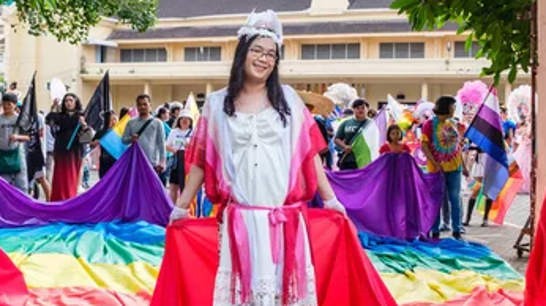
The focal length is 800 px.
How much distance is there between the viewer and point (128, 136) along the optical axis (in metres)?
10.7

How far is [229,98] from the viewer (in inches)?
166

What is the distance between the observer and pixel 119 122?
11362mm

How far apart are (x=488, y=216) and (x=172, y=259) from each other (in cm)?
751

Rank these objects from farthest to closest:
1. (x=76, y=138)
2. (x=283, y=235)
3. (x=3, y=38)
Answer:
(x=3, y=38)
(x=76, y=138)
(x=283, y=235)

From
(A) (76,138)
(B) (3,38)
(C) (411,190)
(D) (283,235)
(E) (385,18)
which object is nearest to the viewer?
(D) (283,235)

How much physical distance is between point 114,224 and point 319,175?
17.3 feet

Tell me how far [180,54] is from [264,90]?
1544 inches

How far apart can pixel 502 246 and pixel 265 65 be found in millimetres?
5937

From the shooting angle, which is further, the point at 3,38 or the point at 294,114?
the point at 3,38

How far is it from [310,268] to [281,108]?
861 mm

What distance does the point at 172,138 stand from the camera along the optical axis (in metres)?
12.3

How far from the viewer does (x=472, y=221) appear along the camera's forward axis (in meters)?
11.8

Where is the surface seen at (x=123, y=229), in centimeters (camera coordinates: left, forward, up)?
(167, 895, -86)

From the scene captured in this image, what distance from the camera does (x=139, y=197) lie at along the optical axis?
31.3 ft

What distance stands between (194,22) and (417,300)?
1482 inches

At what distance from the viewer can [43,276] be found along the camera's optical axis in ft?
22.0

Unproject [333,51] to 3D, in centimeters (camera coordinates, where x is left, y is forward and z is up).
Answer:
(-303, 4014, 508)

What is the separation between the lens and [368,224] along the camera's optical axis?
356 inches

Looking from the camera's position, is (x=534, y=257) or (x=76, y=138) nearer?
(x=534, y=257)

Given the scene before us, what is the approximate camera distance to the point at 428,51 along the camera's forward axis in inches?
1502

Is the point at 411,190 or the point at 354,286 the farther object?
the point at 411,190

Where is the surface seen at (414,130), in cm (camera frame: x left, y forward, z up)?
(-282, 1612, 46)
